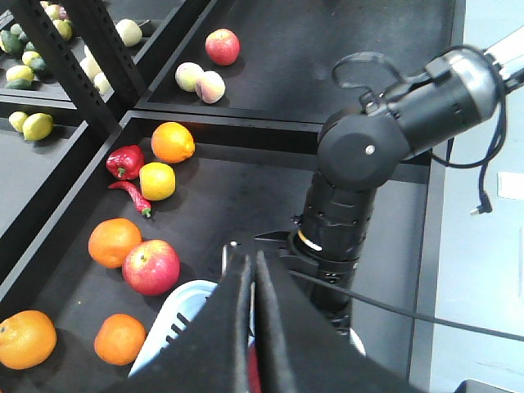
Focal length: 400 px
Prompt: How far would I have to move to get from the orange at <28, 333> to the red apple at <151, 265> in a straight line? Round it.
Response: Looks like 23cm.

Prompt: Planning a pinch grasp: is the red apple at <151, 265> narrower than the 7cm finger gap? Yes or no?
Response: No.

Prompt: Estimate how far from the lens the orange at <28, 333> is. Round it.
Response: Roughly 67cm.

